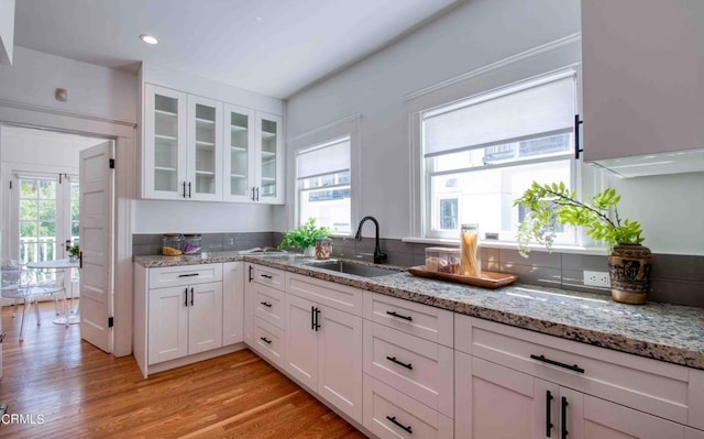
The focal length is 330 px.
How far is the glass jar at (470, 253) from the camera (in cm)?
187.9
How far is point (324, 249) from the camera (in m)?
2.904
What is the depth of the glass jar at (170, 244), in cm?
321.7
